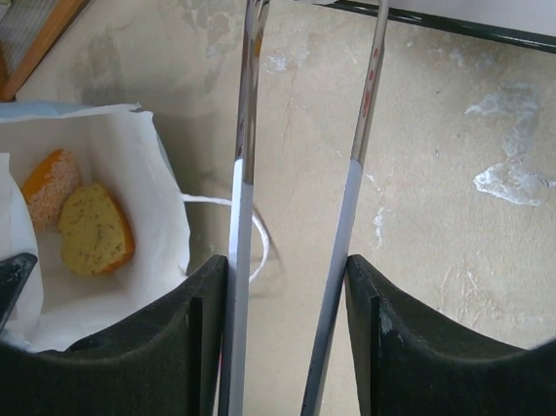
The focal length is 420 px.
How much lateral travel brings the tool tip in line with the paper bag located at [154, 173]? Give it in cm.
12.1 cm left
Left/right offset of the tray located at [553, 8] with respect to the end effector? Give it in cm.
11.1 cm right
Compute the distance along the gripper's forward axis from the finger tips to the paper bag located at [154, 173]. Give it in cm.
around 18.5 cm
Robot, how far forward along the approach axis is the tray located at [553, 8] from your fingertips? Give it in cm.
around 9.5 cm
